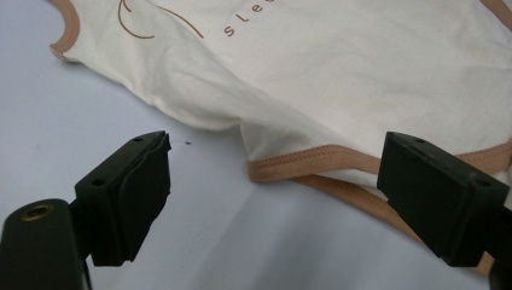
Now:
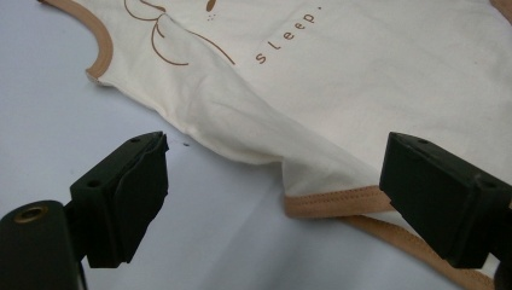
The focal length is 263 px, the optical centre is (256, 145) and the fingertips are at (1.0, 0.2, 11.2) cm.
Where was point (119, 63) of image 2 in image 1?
[86, 38]
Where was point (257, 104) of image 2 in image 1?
[223, 74]
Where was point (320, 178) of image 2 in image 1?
[278, 138]
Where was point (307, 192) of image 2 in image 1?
[268, 155]
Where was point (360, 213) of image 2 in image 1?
[317, 172]
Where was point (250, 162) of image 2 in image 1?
[212, 128]
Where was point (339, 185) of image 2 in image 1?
[298, 145]
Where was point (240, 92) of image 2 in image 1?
[206, 62]
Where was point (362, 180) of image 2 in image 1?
[319, 139]
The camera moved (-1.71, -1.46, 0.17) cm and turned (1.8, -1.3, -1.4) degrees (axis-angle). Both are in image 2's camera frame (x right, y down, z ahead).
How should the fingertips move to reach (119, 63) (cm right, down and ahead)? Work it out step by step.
In image 1: (86, 38)
Lens distortion: small
With the camera's turn undone = (86, 38) rotated by (-1.8, 1.3, 1.4) degrees = (99, 45)
Shift in x = 99 − 119 = -20 px
Pixels from centre = 99 − 256 = -157 px
Depth = (focal length × move right − pixels from centre × move ahead) / shift = (263 × (-1.71) − (-157) × 0.17) / (-20) = (-449.73 − (-26.69)) / (-20) = -423.04 / (-20) = 21.2 cm
Right of the camera = (x − centre x) × depth / focal length = (119 − 256) × 21.2 / 263 = -11.0 cm
Down from the camera = (y − centre y) × depth / focal length = (63 − 145) × 21.2 / 263 = -6.6 cm
From the fingertips = (right, down, depth) − fingertips = (-11.0, -6.6, 21.2) − (1.0, 0.2, 11.2) = (-12.0, -6.8, 10.0) cm
Between the fingers? no
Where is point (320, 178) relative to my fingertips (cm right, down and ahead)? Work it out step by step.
In image 1: (278, 138)
Lens distortion: small
With the camera's turn undone = (278, 138) rotated by (-1.8, 1.3, 1.4) degrees = (284, 147)
Shift in x = 284 − 320 = -36 px
Pixels from centre = 284 − 256 = 28 px
Depth = (focal length × move right − pixels from centre × move ahead) / shift = (263 × (-1.71) − 28 × 0.17) / (-36) = (-449.73 − 4.76) / (-36) = -454.49 / (-36) = 12.6 cm
Right of the camera = (x − centre x) × depth / focal length = (320 − 256) × 12.6 / 263 = 3.1 cm
Down from the camera = (y − centre y) × depth / focal length = (178 − 145) × 12.6 / 263 = 1.6 cm
From the fingertips = (right, down, depth) − fingertips = (3.1, 1.6, 12.6) − (1.0, 0.2, 11.2) = (2.1, 1.4, 1.4) cm
Between the fingers? maybe
